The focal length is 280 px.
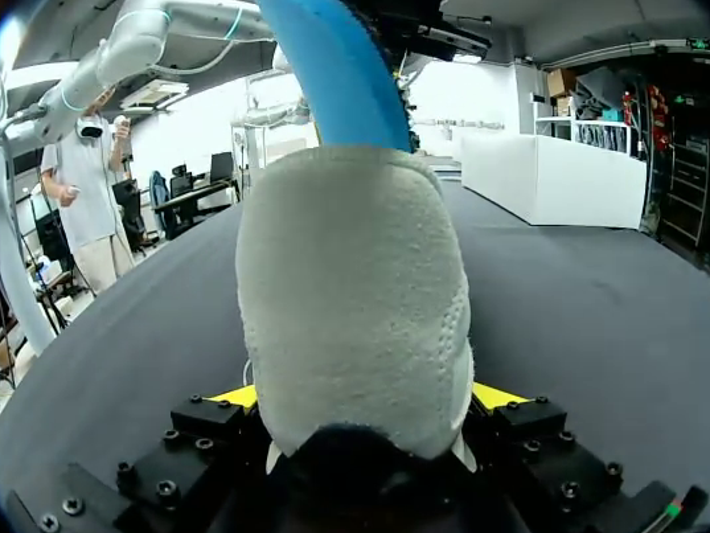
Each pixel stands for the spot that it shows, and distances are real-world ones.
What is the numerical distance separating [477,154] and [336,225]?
1.985 feet

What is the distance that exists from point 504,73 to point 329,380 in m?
5.494

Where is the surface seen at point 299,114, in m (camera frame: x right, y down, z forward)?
(-0.358, -0.961, 1.543)

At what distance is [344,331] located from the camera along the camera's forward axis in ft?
0.210

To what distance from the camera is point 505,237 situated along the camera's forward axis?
1.065 feet

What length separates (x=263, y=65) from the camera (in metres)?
3.673

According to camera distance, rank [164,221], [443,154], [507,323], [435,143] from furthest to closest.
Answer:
[435,143]
[164,221]
[443,154]
[507,323]

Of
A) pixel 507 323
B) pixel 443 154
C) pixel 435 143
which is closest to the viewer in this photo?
pixel 507 323

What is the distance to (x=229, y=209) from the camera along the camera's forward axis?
0.725 meters

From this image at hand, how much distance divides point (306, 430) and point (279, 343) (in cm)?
2.5

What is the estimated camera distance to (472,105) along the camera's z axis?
362.6cm

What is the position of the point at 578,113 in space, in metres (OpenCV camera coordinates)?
(2.900, -2.121, 2.357)

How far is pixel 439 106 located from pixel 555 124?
2.063 meters

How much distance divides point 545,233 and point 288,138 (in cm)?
479.8

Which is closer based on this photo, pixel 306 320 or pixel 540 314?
pixel 306 320

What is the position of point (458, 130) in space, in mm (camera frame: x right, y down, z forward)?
(1451, -1990, 3470)

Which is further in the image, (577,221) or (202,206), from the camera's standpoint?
(202,206)

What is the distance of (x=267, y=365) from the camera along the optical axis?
0.227 feet

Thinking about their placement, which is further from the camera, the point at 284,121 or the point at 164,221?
the point at 164,221

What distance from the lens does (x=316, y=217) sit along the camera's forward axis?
0.215 ft

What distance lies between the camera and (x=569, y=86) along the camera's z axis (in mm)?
2684

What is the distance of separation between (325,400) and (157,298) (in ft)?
0.998

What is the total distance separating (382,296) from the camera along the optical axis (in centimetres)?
6.3
